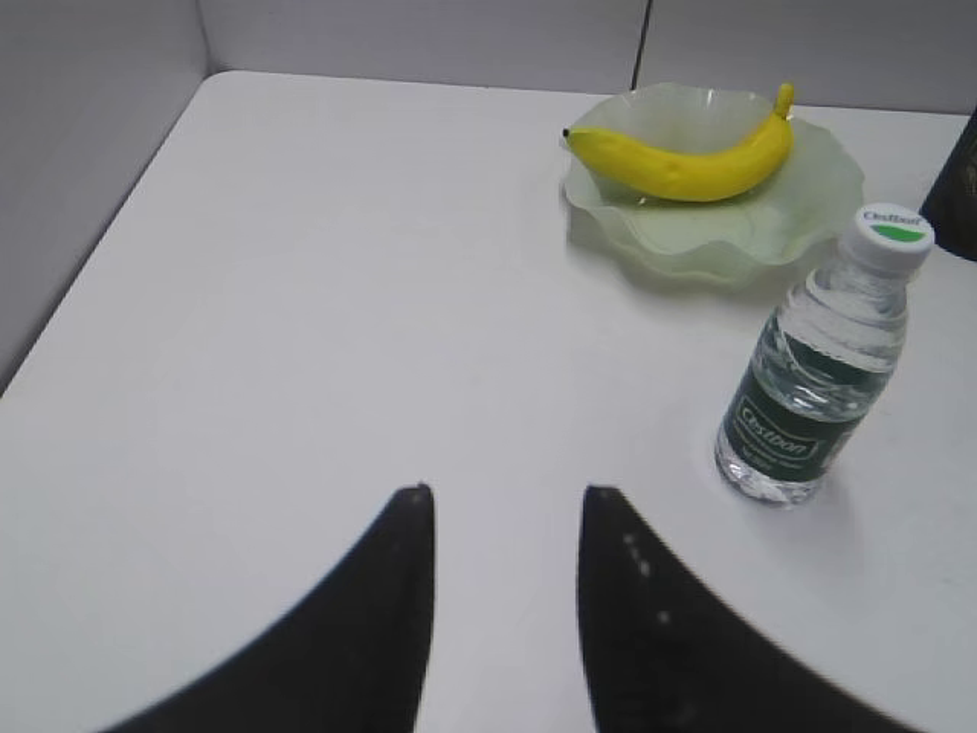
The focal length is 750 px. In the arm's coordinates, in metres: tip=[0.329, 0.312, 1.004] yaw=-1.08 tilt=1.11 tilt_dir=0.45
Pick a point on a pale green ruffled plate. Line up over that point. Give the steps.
Pale green ruffled plate: at (718, 252)
Going straight down, the gripper lands: below the picture
Error right in the picture ≈ 0.157 m
Error up in the picture ≈ 0.313 m
Picture right, in the arm's axes = (cos(yaw), sin(yaw)) = (cos(-1.08), sin(-1.08)) = (0.471, -0.882)
Picture up, in the arm's axes = (-sin(yaw), cos(yaw)) = (0.882, 0.471)
Move = error right × picture right + error up × picture up = 0.157 × (0.471, -0.882) + 0.313 × (0.882, 0.471) = (0.350, 0.009) m
Goal = tip + move = (0.329, 0.312) + (0.350, 0.009) = (0.679, 0.321) m
Distance to move = √(0.350² + 0.009²) = 0.350 m
Lined up before moving (within 0.02 m)? 0.350 ≥ 0.02, so no
